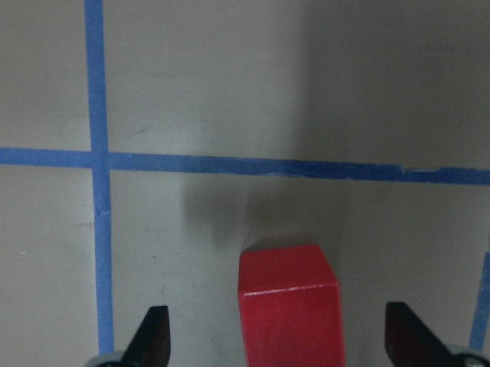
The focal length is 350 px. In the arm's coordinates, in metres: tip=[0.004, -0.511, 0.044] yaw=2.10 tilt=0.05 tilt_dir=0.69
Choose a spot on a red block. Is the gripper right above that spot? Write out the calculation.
Red block: at (288, 286)
Going straight down, the gripper lands at: (272, 299)
Offset right in the picture ≈ 0.008 m
Offset up in the picture ≈ 0.006 m
Picture right, in the arm's axes = (cos(yaw), sin(yaw)) = (cos(2.10), sin(2.10)) = (-0.505, 0.863)
Picture up, in the arm's axes = (-sin(yaw), cos(yaw)) = (-0.863, -0.505)
Move = offset right · picture right + offset up · picture up = 0.008 · (-0.505, 0.863) + 0.006 · (-0.863, -0.505) = (-0.009, 0.004) m
Goal = tip + move = (0.004, -0.511) + (-0.009, 0.004) = (-0.005, -0.507) m
Length of the move = √((-0.009)² + 0.004²) = 0.010 m
Lined up (within 0.02 m)? 0.010 < 0.02, so yes
